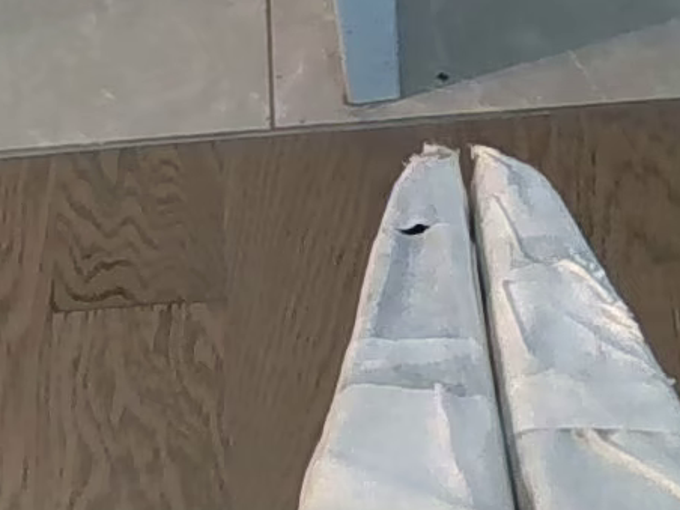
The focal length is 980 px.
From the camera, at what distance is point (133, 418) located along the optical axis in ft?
2.34

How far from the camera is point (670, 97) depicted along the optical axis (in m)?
0.78

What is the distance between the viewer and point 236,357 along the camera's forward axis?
2.383ft

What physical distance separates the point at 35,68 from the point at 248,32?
18.0 cm

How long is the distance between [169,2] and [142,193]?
0.581ft

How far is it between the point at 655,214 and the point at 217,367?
1.153ft

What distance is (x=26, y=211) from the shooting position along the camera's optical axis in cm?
77.6

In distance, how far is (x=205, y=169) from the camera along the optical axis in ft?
2.56

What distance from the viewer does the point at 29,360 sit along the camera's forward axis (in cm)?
73.4

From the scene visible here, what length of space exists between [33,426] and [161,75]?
296mm

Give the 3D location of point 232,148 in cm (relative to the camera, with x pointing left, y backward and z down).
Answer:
(8.6, -78.4, -8.5)

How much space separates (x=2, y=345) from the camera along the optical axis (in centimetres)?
73.9

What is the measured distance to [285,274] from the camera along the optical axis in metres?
0.75

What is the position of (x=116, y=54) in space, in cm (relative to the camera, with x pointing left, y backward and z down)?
(18.7, -82.0, -16.7)

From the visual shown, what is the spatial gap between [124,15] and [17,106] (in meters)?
0.12

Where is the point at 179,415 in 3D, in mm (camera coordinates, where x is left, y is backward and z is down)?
(116, -713, 116)

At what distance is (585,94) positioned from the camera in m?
0.78

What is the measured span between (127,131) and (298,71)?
0.15 meters
